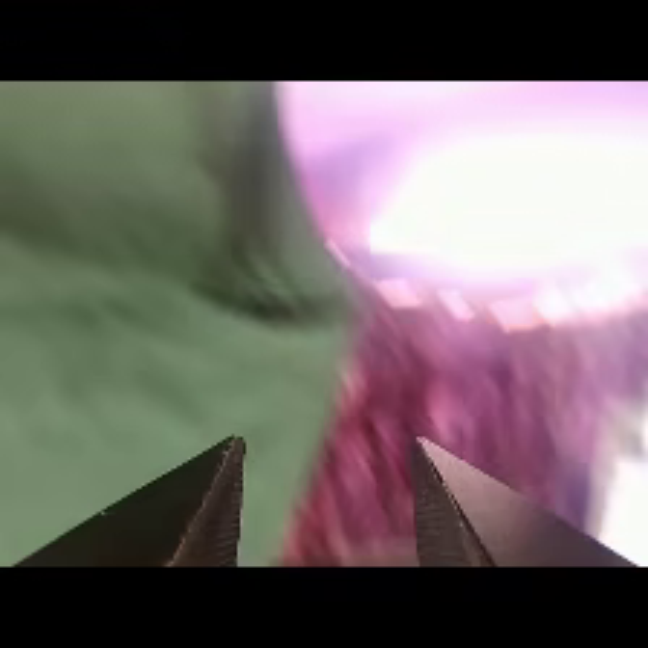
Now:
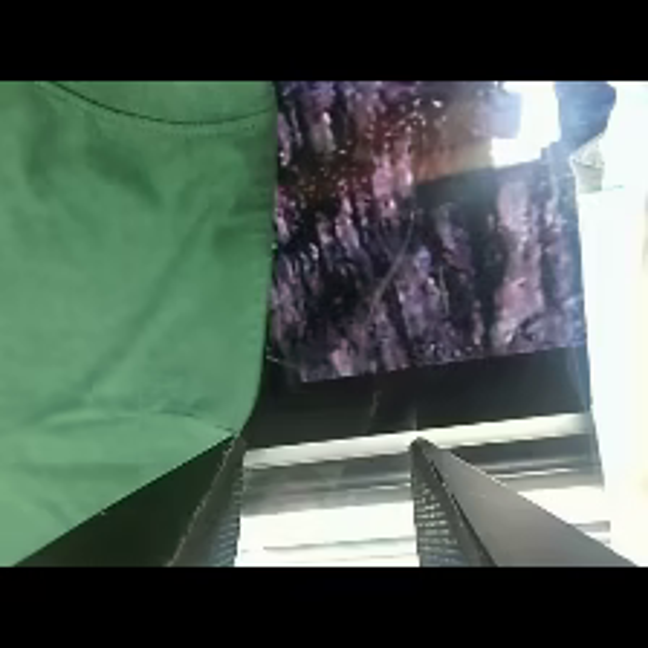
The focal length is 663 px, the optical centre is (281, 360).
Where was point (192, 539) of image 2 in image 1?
on the gripper
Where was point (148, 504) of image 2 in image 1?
on the gripper
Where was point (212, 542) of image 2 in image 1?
on the gripper
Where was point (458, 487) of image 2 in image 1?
on the gripper
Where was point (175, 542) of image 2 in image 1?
on the gripper
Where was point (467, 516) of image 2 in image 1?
on the gripper
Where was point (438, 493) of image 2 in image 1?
on the gripper
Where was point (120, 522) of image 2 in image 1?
on the gripper
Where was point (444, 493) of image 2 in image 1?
on the gripper
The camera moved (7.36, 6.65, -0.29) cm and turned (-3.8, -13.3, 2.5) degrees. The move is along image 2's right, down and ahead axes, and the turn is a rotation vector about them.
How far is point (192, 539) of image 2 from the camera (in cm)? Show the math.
In image 1: it moves with the camera, so can't triangulate
Estimated depth ≈ 12.1 cm
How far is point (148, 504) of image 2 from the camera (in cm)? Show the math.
In image 1: it moves with the camera, so can't triangulate
Estimated depth ≈ 12.0 cm
